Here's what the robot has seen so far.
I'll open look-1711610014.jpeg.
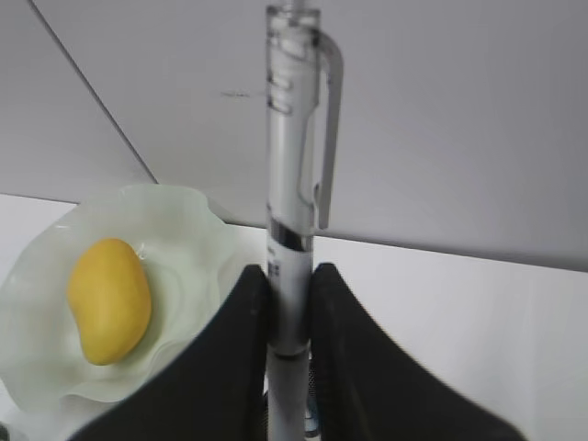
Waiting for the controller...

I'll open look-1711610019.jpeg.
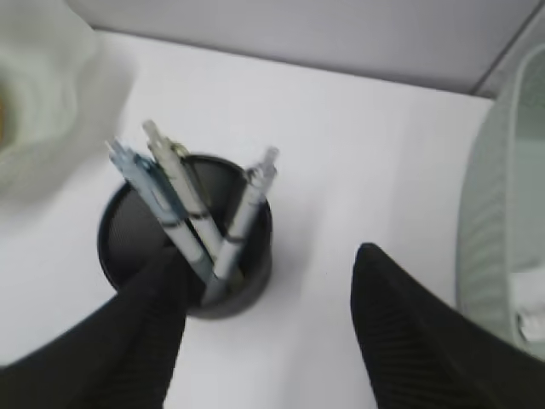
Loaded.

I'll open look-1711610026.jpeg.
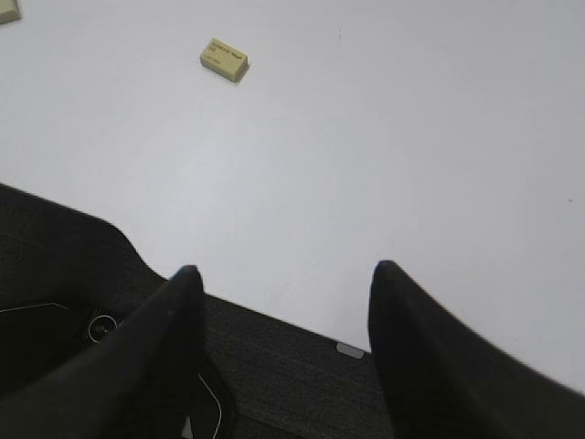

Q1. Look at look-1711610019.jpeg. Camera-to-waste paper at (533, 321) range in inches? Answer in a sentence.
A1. I'd say 10.6 in.

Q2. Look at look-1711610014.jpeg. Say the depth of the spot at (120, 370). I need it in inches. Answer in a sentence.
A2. I'd estimate 15.1 in.

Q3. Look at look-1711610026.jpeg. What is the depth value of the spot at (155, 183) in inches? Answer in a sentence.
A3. It's roughly 13.0 in from the lens.

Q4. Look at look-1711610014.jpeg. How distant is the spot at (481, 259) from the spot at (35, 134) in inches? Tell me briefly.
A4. About 17.3 in apart.

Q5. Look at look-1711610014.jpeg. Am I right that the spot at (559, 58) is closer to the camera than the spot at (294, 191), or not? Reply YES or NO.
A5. NO.

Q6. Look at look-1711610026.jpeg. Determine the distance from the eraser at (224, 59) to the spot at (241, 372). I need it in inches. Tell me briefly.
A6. roughly 30.7 in

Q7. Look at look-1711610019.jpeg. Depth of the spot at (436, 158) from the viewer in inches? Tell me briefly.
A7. Estimated at 12.1 in.

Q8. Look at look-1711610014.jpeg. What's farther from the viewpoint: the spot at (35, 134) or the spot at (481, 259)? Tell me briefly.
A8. Farther: the spot at (35, 134)

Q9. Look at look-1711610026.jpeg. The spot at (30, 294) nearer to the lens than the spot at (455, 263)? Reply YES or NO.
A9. NO.

